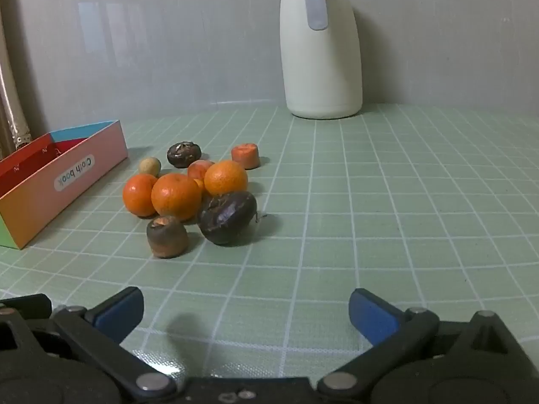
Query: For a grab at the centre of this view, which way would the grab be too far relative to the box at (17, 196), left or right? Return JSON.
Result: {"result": "right"}
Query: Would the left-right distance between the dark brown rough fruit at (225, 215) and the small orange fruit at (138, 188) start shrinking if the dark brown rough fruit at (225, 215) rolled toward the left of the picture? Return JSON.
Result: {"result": "yes"}
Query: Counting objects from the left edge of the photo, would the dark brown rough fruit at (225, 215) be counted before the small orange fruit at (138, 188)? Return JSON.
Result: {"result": "no"}
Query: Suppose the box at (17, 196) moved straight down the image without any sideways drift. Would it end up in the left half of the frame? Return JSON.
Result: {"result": "yes"}
